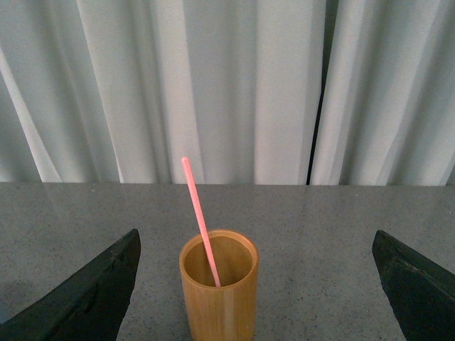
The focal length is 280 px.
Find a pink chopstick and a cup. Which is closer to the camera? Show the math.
Pink chopstick: at (187, 167), depth ≈ 30.7 cm
Cup: at (222, 312), depth ≈ 27.2 cm
Comparison: 27.2 < 30.7
Closer to the camera: cup
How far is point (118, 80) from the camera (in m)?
0.536
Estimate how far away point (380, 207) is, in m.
0.575
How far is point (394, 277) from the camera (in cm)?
8.7
